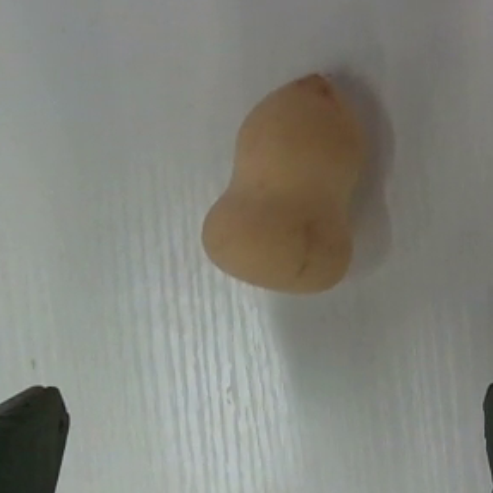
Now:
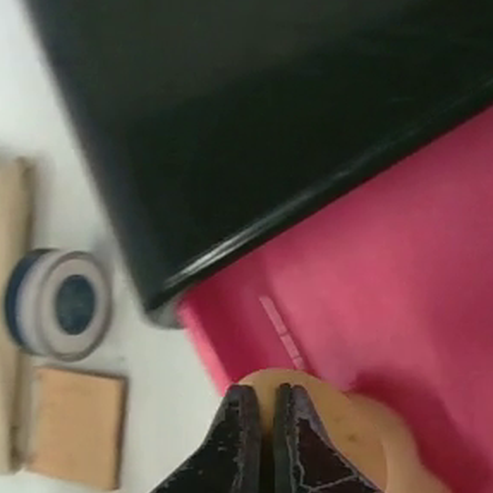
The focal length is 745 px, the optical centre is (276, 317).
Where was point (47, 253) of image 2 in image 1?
out of view
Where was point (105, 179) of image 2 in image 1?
out of view
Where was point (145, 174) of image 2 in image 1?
out of view
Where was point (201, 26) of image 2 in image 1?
out of view
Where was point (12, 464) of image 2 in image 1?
out of view
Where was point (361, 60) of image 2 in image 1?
out of view
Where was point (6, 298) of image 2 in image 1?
out of view
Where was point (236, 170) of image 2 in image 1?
out of view
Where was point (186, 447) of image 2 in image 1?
out of view
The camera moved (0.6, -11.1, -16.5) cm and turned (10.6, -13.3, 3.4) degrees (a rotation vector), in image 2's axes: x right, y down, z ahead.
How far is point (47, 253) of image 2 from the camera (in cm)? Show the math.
In image 1: out of view, so can't triangulate
Depth ≈ 41.0 cm
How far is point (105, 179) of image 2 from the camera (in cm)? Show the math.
In image 1: out of view, so can't triangulate
Depth ≈ 22.2 cm
